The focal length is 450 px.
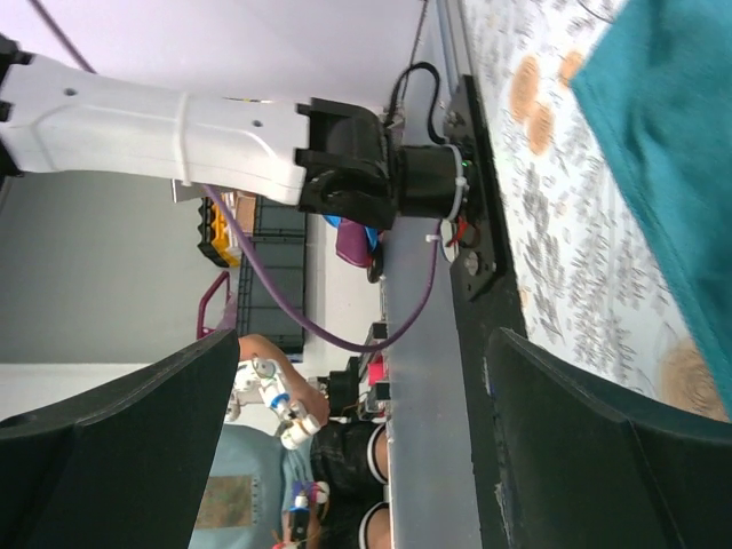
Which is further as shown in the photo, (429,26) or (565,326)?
(429,26)

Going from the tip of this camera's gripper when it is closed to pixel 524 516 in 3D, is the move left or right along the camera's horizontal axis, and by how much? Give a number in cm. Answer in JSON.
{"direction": "right", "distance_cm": 4.2}

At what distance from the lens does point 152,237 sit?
2.534 meters

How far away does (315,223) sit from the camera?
2554 mm

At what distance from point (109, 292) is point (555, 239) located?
2.614 meters

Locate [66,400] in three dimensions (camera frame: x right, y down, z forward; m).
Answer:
(-0.058, 0.024, 0.086)

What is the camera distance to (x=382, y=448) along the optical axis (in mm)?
884

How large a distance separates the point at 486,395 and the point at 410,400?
0.938ft

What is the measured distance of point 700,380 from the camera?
0.509 ft

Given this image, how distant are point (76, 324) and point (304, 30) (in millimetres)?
2315

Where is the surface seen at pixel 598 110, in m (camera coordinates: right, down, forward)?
(0.105, -0.077, 0.201)

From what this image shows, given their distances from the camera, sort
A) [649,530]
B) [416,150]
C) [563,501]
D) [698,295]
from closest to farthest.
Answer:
[649,530] → [563,501] → [698,295] → [416,150]

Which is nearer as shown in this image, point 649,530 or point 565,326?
point 649,530

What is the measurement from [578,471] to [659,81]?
157 mm

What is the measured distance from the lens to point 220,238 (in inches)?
100.12

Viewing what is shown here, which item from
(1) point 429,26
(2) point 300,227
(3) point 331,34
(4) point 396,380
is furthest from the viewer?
(2) point 300,227

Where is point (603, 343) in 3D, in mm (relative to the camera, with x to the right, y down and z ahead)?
(110, 30, 208)

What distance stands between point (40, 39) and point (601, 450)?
75.0cm

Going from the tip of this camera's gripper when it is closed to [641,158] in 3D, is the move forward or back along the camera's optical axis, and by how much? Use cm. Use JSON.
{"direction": "forward", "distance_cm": 2.9}

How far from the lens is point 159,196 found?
262.9cm

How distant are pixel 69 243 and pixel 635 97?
2.899 m

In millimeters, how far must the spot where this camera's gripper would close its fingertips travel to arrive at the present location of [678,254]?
119

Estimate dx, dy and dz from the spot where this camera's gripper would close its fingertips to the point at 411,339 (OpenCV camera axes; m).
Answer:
(0.063, 0.062, 0.467)

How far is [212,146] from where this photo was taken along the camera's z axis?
0.312 meters

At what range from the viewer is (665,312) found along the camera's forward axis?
0.171 m

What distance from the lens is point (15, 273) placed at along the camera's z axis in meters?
2.398

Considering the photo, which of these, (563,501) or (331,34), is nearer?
(563,501)
